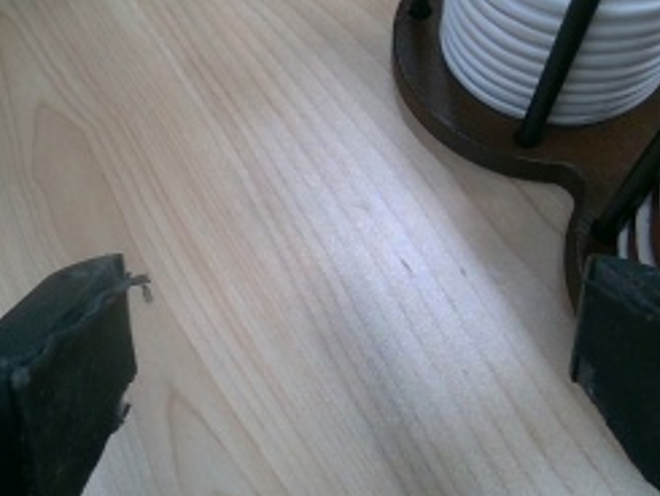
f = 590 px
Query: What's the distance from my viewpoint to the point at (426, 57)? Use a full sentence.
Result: The picture puts the point at (426, 57) at a depth of 205 mm.
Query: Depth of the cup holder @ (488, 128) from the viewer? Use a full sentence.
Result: The distance from the camera to the cup holder @ (488, 128) is 190 mm.
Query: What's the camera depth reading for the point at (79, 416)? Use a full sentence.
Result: The z-distance from the camera to the point at (79, 416) is 74 mm.
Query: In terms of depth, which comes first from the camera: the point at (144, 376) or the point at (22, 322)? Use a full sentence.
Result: Between the point at (144, 376) and the point at (22, 322), the one more in the foreground is the point at (22, 322).
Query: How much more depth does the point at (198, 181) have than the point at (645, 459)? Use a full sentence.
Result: The additional distance from the camera to the point at (198, 181), beyond the point at (645, 459), is 122 mm.
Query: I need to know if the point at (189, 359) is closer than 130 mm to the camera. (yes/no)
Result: No.
